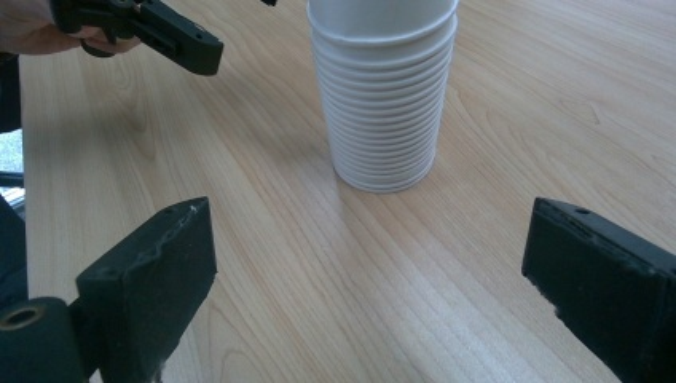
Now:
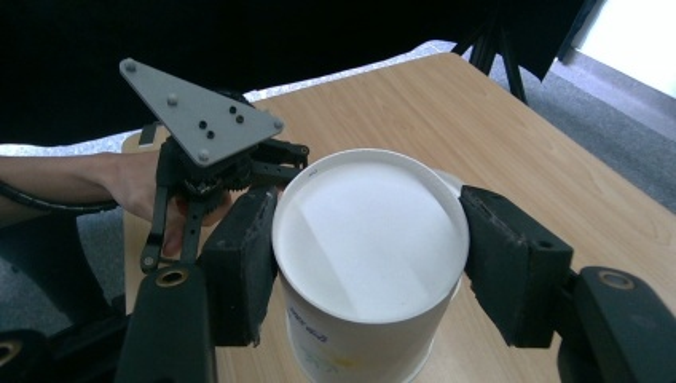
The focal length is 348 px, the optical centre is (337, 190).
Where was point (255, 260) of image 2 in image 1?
on the gripper
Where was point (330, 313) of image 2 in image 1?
moved
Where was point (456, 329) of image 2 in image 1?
[463, 153]
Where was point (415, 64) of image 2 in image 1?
out of view
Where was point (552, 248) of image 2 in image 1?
on the gripper
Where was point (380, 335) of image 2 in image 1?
moved
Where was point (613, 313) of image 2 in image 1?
on the gripper
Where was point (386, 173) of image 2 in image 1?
out of view
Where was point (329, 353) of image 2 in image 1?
moved
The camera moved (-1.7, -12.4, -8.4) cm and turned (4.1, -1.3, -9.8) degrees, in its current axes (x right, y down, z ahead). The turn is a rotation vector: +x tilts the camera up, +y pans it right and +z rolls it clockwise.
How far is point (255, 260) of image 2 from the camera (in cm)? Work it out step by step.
Same point in image 1: it moves with the camera, so can't triangulate
Depth by eye ≈ 7.5 cm
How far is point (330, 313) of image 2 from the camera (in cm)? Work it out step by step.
Same point in image 1: it moved, so can't triangulate
Depth by eye ≈ 7.4 cm
